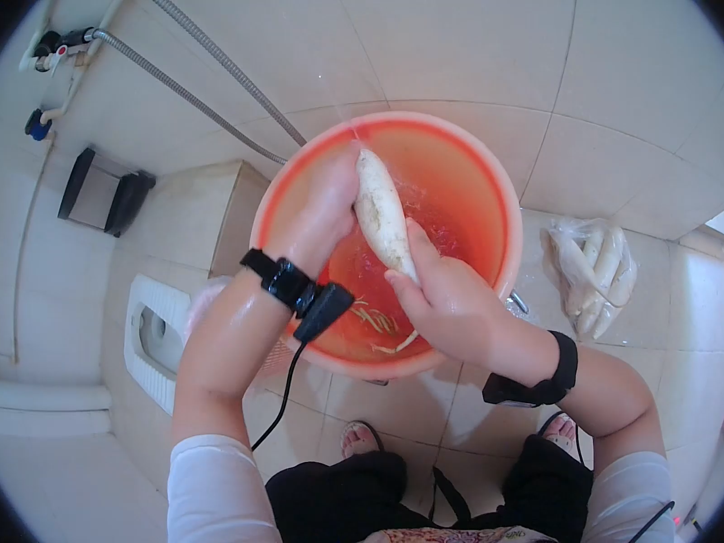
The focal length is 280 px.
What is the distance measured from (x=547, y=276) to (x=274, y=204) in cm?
59.6

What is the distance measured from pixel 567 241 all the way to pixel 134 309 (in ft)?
4.24

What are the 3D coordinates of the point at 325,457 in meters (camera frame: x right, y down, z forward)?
(-0.102, 0.509, 0.633)

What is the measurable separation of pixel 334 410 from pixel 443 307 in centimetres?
55.7

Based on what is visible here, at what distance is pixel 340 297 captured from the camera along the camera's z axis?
0.27m

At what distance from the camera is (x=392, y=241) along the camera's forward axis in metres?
0.25

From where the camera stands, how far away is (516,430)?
1.578 feet

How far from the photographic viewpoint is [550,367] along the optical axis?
17.9cm

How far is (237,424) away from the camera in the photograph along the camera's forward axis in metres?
0.22

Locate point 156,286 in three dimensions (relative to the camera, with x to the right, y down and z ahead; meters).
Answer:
(-0.636, 0.045, 0.685)

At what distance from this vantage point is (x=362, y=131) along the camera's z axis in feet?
1.20

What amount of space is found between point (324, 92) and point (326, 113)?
0.04 m

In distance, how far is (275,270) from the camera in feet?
0.82

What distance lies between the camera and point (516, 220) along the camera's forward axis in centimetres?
26.1

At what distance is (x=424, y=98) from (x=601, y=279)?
0.50m

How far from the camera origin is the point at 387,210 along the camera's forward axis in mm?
265

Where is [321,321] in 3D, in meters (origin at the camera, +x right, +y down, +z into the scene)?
(-0.040, 0.050, 0.273)
